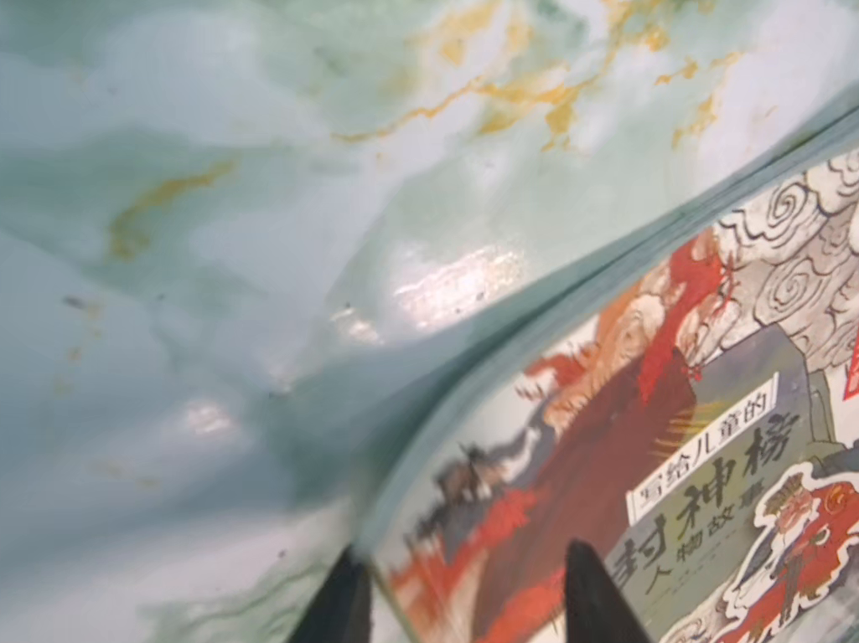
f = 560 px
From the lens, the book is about 128 millimetres away.
